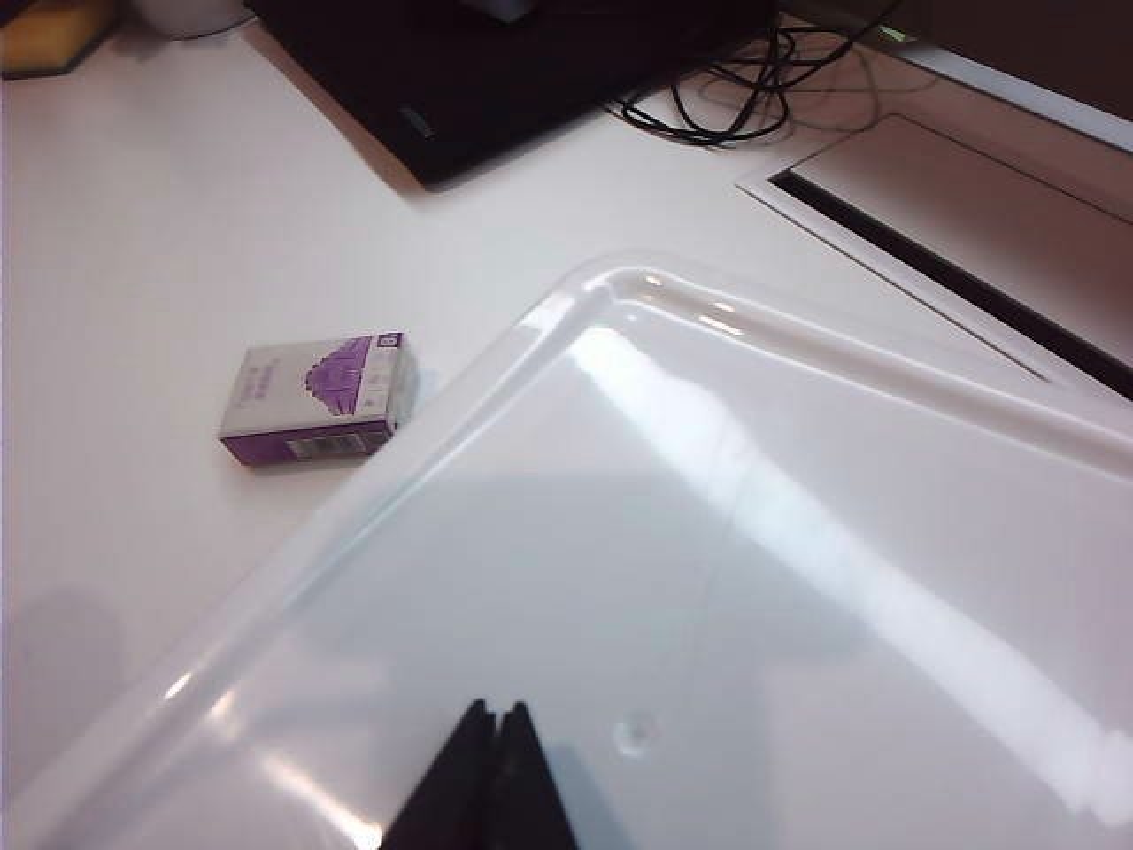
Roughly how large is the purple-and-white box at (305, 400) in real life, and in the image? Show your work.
Physical size ≈ 7.6 cm
Edges: (227, 409), (407, 390)
Apparent size = √((407 - 227)² + (409 - 390)²) = 181 px
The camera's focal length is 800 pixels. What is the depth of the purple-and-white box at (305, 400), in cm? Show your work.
Depth = focal length · physical size / apparent size = 800 · 7.6 / 181 = 33.6 cm
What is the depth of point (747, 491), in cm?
27.9
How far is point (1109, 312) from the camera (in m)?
0.347
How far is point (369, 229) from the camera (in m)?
0.472
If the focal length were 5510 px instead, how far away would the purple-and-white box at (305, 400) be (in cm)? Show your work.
Depth = focal length · physical size / apparent size = 5510 · 7.6 / 181 = 231.4 cm
